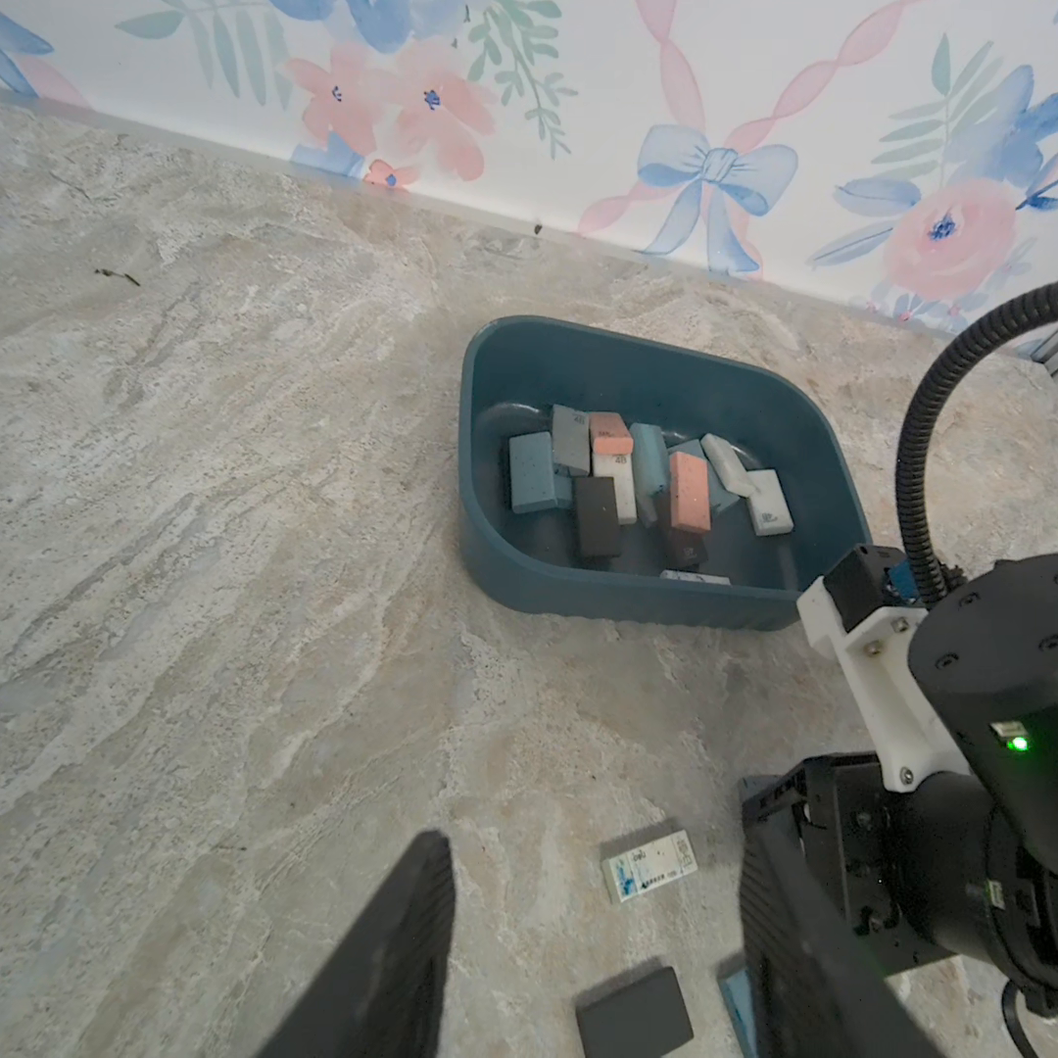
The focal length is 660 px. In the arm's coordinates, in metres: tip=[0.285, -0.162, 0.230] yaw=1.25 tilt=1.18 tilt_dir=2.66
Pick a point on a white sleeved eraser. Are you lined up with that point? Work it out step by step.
White sleeved eraser: pixel (768, 497)
Spot straight below the gripper: (399, 974)
Error right in the picture ~ 0.199 m
Error up in the picture ~ 0.255 m
Picture right, in the arm's axes = (cos(yaw), sin(yaw)) = (cos(1.25), sin(1.25)) = (0.315, 0.949)
Picture up, in the arm's axes = (-sin(yaw), cos(yaw)) = (-0.949, 0.315)
Move = error right * picture right + error up * picture up = 0.199 * (0.315, 0.949) + 0.255 * (-0.949, 0.315) = (-0.179, 0.269) m
Target = tip + move = (0.285, -0.162) + (-0.179, 0.269) = (0.106, 0.107) m
Length of the move = sqrt((-0.179)**2 + 0.269**2) = 0.323 m
Lined up (within 0.02 m)? 0.323 >= 0.02, so no
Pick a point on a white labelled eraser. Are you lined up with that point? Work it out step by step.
White labelled eraser: pixel (645, 868)
Spot straight below the gripper: (399, 974)
Error right in the picture ~ 0.101 m
Error up in the picture ~ 0.039 m
Picture right, in the arm's axes = (cos(yaw), sin(yaw)) = (cos(1.25), sin(1.25)) = (0.315, 0.949)
Picture up, in the arm's axes = (-sin(yaw), cos(yaw)) = (-0.949, 0.315)
Move = error right * picture right + error up * picture up = 0.101 * (0.315, 0.949) + 0.039 * (-0.949, 0.315) = (-0.005, 0.108) m
Target = tip + move = (0.285, -0.162) + (-0.005, 0.108) = (0.280, -0.054) m
Length of the move = sqrt((-0.005)**2 + 0.108**2) = 0.108 m
Lined up (within 0.02 m)? 0.108 >= 0.02, so no
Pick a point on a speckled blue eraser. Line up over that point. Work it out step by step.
Speckled blue eraser: pixel (533, 472)
Spot straight below the gripper: (399, 974)
Error right in the picture ~ 0.029 m
Error up in the picture ~ 0.216 m
Picture right, in the arm's axes = (cos(yaw), sin(yaw)) = (cos(1.25), sin(1.25)) = (0.315, 0.949)
Picture up, in the arm's axes = (-sin(yaw), cos(yaw)) = (-0.949, 0.315)
Move = error right * picture right + error up * picture up = 0.029 * (0.315, 0.949) + 0.216 * (-0.949, 0.315) = (-0.196, 0.096) m
Target = tip + move = (0.285, -0.162) + (-0.196, 0.096) = (0.089, -0.066) m
Length of the move = sqrt((-0.196)**2 + 0.096**2) = 0.218 m
Lined up to begin with (within 0.02 m)? 0.218 >= 0.02, so no
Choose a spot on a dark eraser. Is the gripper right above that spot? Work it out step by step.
Dark eraser: pixel (599, 525)
Spot straight below the gripper: (399, 974)
Error right in the picture ~ 0.073 m
Error up in the picture ~ 0.199 m
Picture right, in the arm's axes = (cos(yaw), sin(yaw)) = (cos(1.25), sin(1.25)) = (0.315, 0.949)
Picture up, in the arm's axes = (-sin(yaw), cos(yaw)) = (-0.949, 0.315)
Move = error right * picture right + error up * picture up = 0.073 * (0.315, 0.949) + 0.199 * (-0.949, 0.315) = (-0.166, 0.132) m
Target = tip + move = (0.285, -0.162) + (-0.166, 0.132) = (0.119, -0.030) m
Length of the move = sqrt((-0.166)**2 + 0.132**2) = 0.212 m
Lined up (within 0.02 m)? 0.212 >= 0.02, so no
